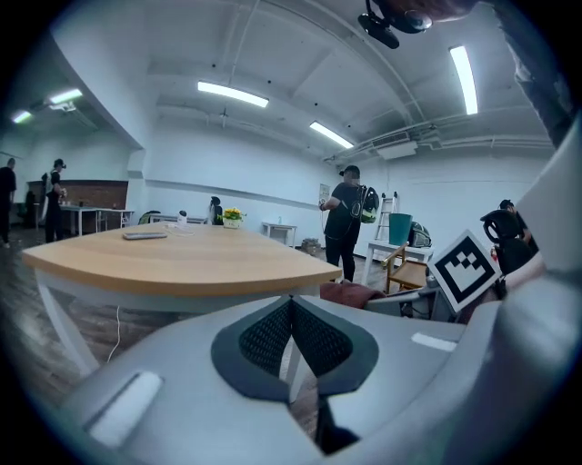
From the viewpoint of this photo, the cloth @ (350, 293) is 0.2 m away.
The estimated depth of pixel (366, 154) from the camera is 3.5 m.
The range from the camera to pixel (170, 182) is 2.4 m.
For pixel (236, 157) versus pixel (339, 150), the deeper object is pixel (339, 150).
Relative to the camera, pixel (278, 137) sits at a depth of 3.3 m.
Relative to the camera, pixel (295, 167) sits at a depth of 3.8 m.
